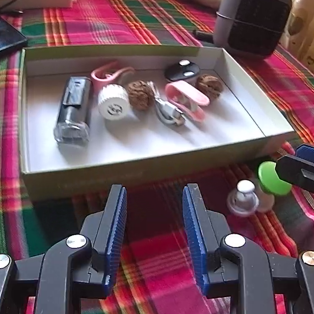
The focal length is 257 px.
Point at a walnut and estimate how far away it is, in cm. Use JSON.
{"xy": [140, 93], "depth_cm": 23.0}
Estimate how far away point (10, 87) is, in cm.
22.6
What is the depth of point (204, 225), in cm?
8.8
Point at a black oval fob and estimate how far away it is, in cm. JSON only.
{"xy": [182, 70], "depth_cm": 28.0}
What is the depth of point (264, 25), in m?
0.346
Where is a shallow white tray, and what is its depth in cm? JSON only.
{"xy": [254, 111], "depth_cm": 27.6}
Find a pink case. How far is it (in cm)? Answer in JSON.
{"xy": [187, 97], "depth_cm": 24.2}
